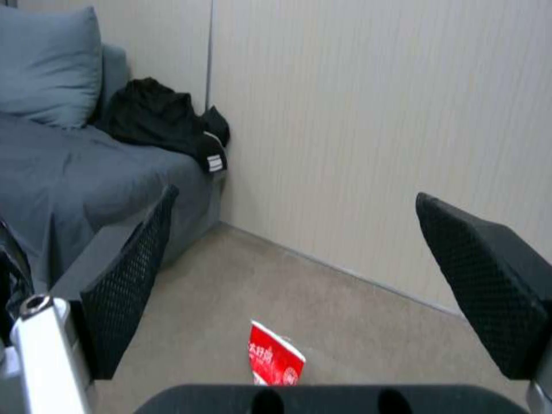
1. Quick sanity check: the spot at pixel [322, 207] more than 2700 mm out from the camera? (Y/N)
N
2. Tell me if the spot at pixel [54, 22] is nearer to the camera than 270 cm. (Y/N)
Y
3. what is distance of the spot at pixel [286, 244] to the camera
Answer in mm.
1230 mm
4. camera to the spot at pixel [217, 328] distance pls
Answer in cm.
79.8 cm
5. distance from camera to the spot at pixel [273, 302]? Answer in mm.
931 mm
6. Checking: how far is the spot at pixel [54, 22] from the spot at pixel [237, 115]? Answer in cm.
78.8 cm
